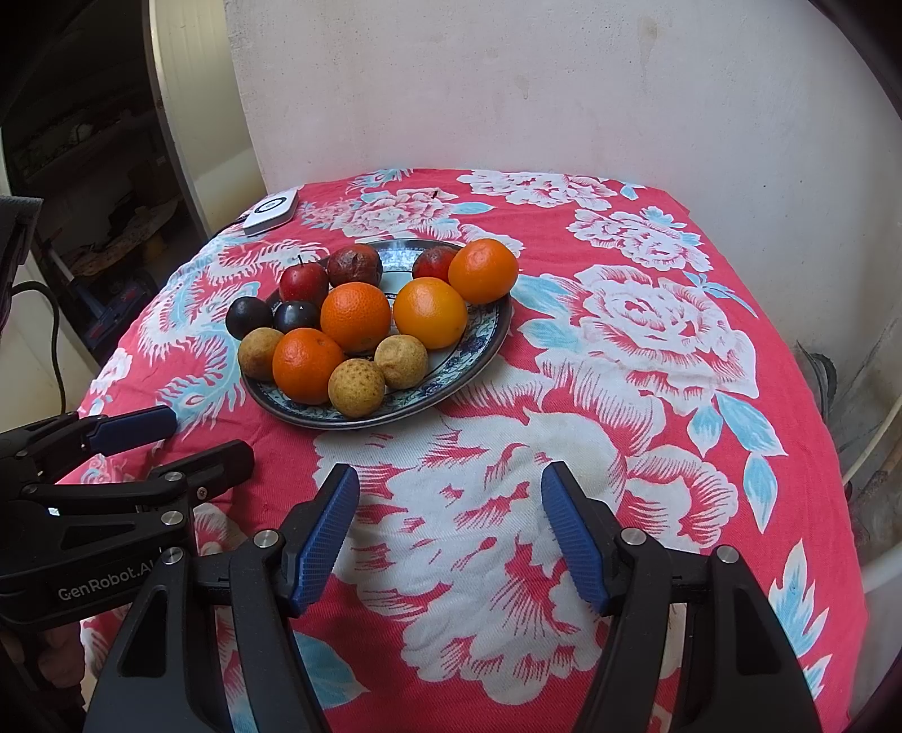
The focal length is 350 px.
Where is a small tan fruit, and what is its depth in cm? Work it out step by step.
Location: (355, 383)
Endpoints: (336, 367), (377, 408)
Span in the image = √((377 − 336)² + (408 − 367)²) = 58 px
True span ≈ 2.2 cm
Distance = focal length × true span ÷ span in the image = 350 × 2.2 ÷ 58 = 13.3 cm
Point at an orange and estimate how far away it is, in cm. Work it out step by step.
Location: (483, 270)
Endpoints: (462, 249), (505, 294)
Span in the image = √((505 − 462)² + (294 − 249)²) = 62 px
True span ≈ 3.0 cm
Distance = focal length × true span ÷ span in the image = 350 × 3.0 ÷ 62 = 16.9 cm
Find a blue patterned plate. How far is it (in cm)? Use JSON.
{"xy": [490, 327], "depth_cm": 16.6}
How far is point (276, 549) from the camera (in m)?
0.068
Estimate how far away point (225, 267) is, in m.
0.271
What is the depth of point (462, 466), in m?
0.129
